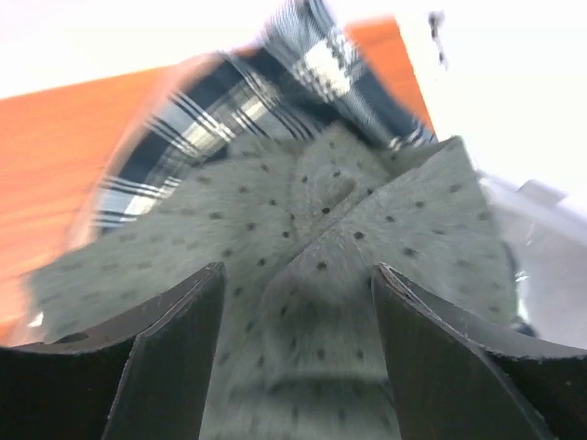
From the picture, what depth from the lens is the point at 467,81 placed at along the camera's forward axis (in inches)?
16.68

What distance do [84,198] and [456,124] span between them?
0.404 metres

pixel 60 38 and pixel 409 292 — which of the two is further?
pixel 60 38

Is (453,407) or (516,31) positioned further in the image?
(516,31)

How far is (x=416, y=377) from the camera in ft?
0.305

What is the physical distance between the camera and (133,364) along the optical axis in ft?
0.229

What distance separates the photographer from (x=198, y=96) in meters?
0.280

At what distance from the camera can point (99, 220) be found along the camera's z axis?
265mm

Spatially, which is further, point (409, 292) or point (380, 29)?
point (380, 29)

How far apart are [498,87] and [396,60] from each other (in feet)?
0.410

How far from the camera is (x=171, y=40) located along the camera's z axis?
0.366 meters

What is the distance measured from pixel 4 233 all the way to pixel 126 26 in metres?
0.222

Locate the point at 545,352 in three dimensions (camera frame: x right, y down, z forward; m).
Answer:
(0.043, 0.022, 0.060)

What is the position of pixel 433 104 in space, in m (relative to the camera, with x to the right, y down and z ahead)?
(0.161, -0.133, 0.420)

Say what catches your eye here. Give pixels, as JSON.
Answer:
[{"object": "plaid cloth", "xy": [275, 100]}]

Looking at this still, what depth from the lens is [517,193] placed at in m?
0.349

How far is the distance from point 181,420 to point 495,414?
77 millimetres

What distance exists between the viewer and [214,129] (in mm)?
282
